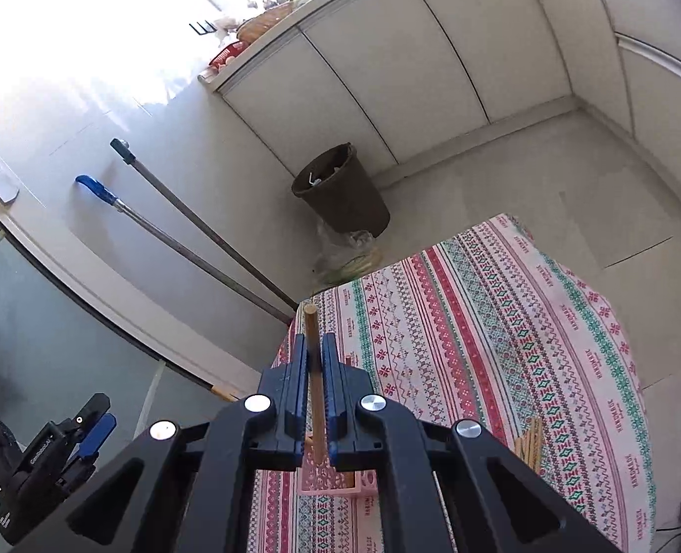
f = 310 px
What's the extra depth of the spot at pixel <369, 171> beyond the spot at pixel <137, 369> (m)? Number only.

0.752

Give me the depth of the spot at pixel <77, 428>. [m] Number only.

0.153

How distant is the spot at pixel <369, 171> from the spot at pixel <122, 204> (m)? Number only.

0.910

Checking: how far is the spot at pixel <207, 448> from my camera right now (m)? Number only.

0.060

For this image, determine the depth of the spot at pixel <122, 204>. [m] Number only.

0.507

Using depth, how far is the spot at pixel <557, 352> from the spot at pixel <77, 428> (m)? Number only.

0.492

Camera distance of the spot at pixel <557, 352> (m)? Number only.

0.292

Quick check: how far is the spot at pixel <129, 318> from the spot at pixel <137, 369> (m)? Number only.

0.088

